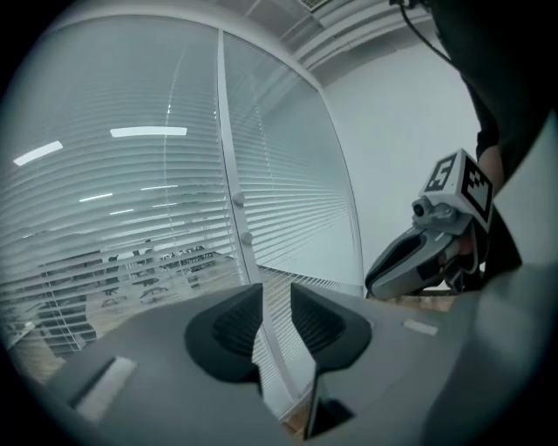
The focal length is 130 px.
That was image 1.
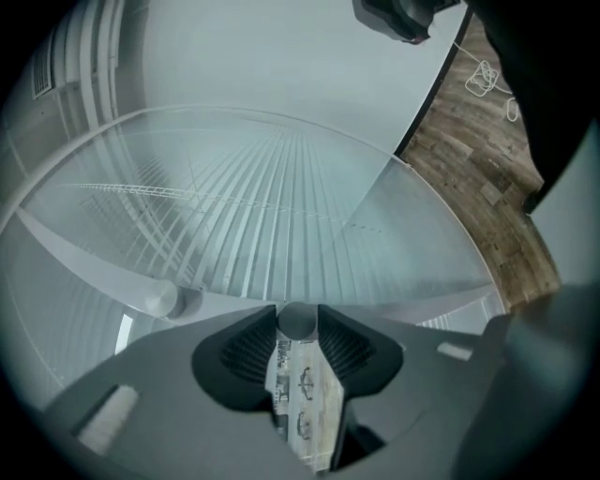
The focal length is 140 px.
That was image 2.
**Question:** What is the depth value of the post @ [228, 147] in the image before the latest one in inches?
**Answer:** About 13.1 inches from the camera.

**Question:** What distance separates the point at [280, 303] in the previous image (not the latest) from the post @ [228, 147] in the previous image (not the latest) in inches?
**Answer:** ~21.1 inches

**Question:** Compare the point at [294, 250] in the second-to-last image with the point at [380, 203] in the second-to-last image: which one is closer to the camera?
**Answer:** I'd say the point at [294, 250] in the second-to-last image.

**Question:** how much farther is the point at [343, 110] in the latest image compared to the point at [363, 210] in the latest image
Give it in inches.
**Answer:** The point at [343, 110] in the latest image sits 13.5 inches further back.

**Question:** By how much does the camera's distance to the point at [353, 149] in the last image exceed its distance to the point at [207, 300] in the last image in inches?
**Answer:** 19.9 inches farther.

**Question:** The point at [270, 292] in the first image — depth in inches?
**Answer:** Roughly 15.9 inches.

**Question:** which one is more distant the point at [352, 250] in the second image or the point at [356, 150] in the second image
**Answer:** The point at [356, 150] in the second image is further.

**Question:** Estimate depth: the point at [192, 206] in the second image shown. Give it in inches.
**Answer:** 7.2 inches from the camera.

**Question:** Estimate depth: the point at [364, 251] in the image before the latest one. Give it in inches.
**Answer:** 37.1 inches or so.

